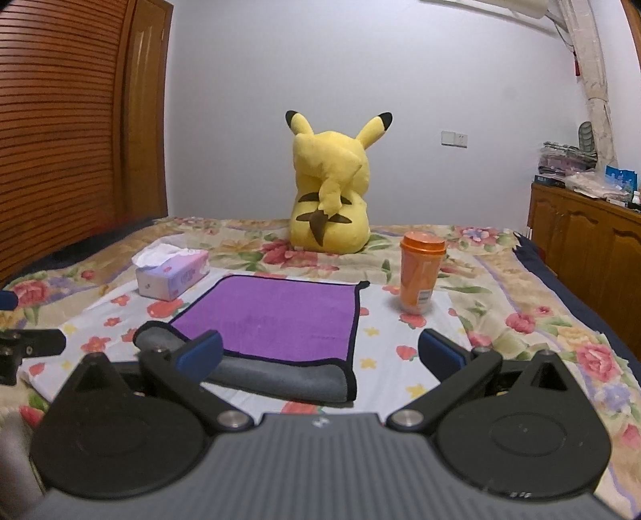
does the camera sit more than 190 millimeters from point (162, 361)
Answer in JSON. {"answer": false}
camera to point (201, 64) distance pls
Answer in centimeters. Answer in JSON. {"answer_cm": 158.2}
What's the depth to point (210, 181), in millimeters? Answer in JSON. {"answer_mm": 1873}
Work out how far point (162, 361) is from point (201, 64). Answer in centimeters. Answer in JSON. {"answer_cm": 219.8}
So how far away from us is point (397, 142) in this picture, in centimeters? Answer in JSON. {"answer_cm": 162.6}
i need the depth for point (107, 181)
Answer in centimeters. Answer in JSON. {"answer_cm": 83.7}
